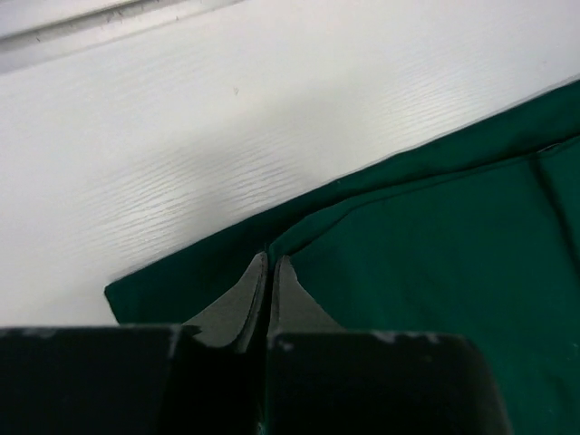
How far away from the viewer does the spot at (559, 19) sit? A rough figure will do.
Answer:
About 29 centimeters
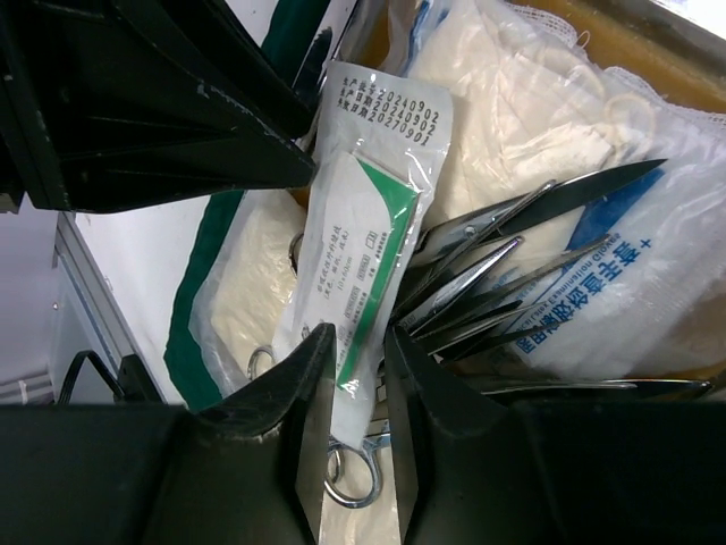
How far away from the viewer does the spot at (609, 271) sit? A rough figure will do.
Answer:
About 11 centimeters
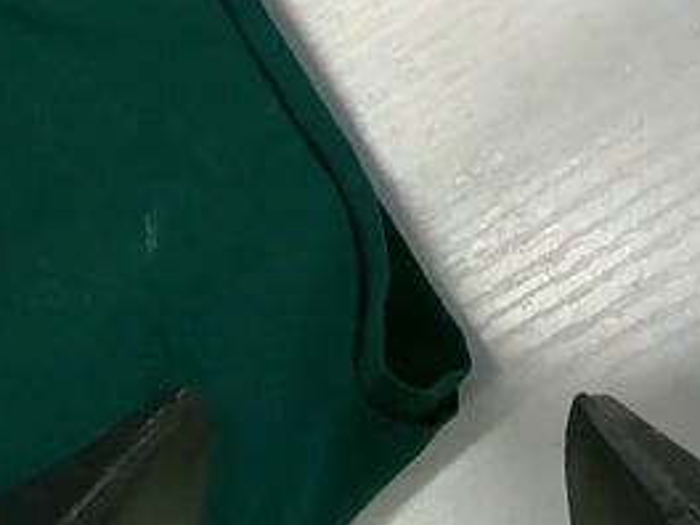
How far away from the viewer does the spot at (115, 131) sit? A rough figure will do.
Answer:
About 23 centimeters
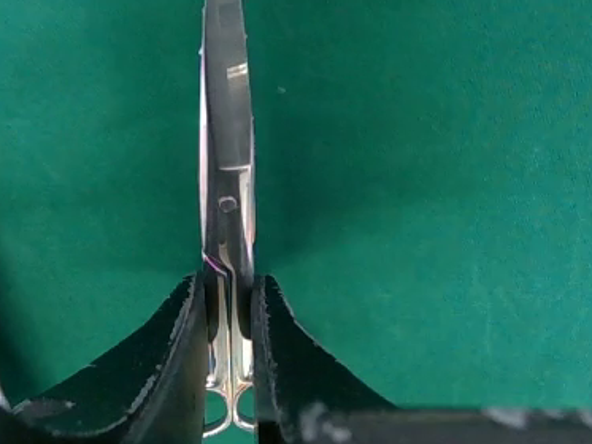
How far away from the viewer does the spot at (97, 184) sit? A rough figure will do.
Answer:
About 14 centimeters
